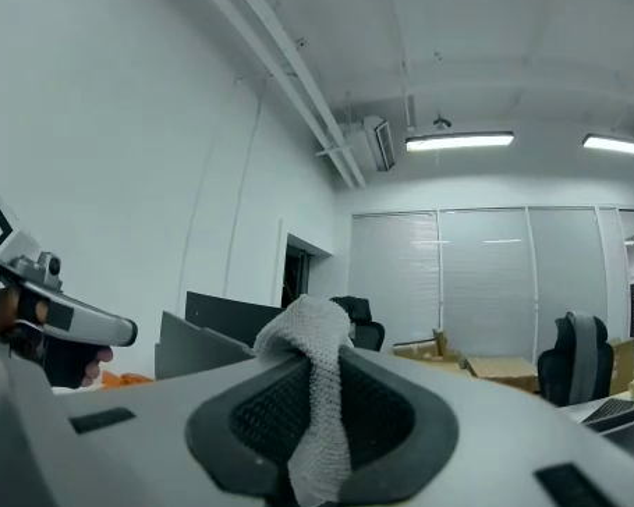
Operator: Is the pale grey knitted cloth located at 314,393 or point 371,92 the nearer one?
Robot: pale grey knitted cloth located at 314,393
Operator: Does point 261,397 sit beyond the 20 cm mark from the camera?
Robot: No
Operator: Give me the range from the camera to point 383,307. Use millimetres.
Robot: 2568
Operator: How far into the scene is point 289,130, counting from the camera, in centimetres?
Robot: 199.5
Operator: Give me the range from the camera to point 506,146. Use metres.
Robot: 2.146
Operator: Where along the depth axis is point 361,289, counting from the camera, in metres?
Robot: 2.735
